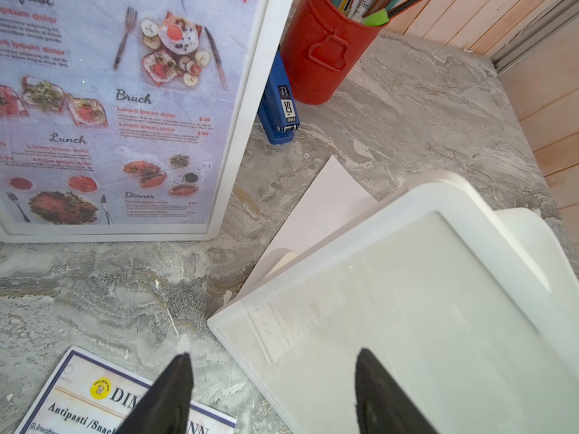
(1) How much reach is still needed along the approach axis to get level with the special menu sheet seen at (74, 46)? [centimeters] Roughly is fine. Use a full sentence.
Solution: The along-axis distance from the fingertips to the special menu sheet seen at (74, 46) works out to 7 cm.
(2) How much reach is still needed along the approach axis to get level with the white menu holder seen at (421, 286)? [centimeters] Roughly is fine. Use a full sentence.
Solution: The along-axis distance from the fingertips to the white menu holder seen at (421, 286) works out to 3 cm.
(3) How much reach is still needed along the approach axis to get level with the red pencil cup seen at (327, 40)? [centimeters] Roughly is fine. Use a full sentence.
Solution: The along-axis distance from the fingertips to the red pencil cup seen at (327, 40) works out to 26 cm.
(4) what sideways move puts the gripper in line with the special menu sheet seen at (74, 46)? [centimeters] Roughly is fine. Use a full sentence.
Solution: The side-to-side move that centers the gripper on the special menu sheet seen at (74, 46) is 8 cm to the left.
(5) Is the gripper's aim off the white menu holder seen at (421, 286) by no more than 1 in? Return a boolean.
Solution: false
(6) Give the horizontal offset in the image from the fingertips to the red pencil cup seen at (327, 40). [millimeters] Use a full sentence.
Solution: The lateral move that lines the hand up with the red pencil cup seen at (327, 40) is 55 mm to the right.
